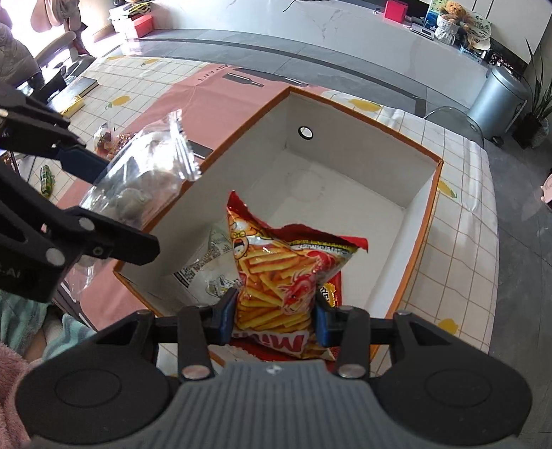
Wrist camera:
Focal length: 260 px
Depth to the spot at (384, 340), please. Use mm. Maybe 83 mm.
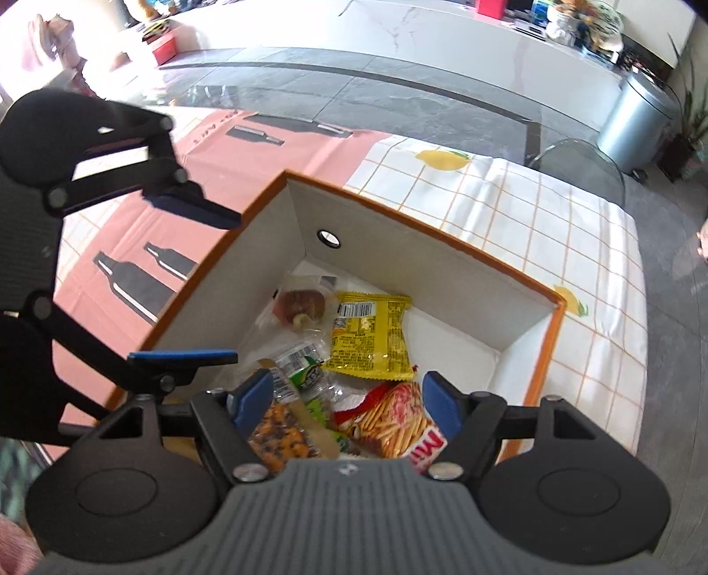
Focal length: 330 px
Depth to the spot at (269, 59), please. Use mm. Maybe 1308 mm.
